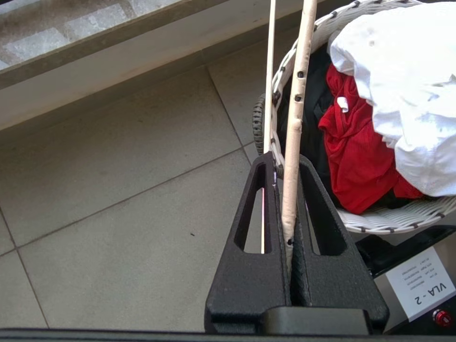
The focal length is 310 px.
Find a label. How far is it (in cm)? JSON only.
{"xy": [423, 285], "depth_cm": 53.6}
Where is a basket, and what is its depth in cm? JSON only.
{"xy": [400, 219], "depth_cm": 49.0}
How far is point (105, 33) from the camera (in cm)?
51.2
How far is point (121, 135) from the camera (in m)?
0.76
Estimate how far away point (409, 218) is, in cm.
48.2
